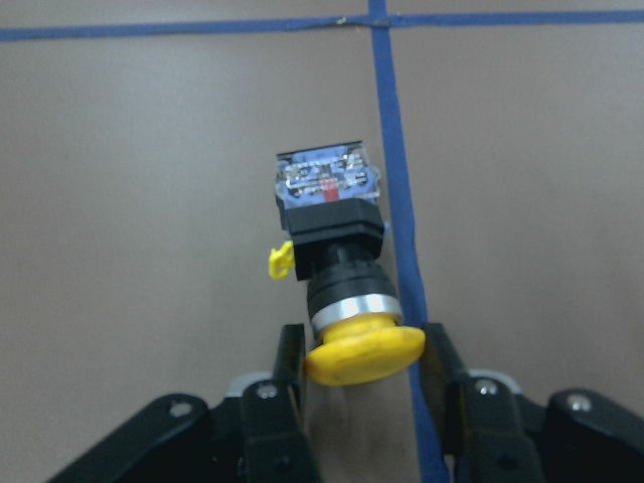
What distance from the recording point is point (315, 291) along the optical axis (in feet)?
0.482

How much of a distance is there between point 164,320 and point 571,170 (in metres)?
0.180

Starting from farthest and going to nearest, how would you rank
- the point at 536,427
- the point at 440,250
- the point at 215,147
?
the point at 215,147, the point at 440,250, the point at 536,427

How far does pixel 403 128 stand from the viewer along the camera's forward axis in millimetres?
214

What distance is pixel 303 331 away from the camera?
14.6cm

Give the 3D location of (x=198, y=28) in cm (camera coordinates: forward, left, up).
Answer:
(24.4, 6.6, 11.2)

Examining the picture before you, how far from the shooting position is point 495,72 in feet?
0.758

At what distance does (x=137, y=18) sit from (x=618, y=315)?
0.871 ft

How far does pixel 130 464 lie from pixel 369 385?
0.301ft

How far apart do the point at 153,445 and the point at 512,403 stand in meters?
0.072

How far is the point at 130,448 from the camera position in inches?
3.43

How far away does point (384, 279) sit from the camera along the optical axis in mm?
149

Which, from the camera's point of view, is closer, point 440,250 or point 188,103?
point 440,250

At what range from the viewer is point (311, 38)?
9.48 inches

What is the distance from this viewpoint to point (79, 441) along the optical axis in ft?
0.496

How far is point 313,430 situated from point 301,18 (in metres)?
0.204

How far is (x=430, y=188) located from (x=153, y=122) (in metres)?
0.129

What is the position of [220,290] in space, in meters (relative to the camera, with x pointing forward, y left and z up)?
(0.176, 0.039, -0.018)

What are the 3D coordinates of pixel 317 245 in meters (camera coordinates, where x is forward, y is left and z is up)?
(0.151, 0.002, -0.001)

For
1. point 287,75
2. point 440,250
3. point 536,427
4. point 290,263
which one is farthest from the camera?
point 287,75

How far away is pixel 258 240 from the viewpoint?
186 millimetres

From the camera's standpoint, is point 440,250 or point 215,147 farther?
point 215,147
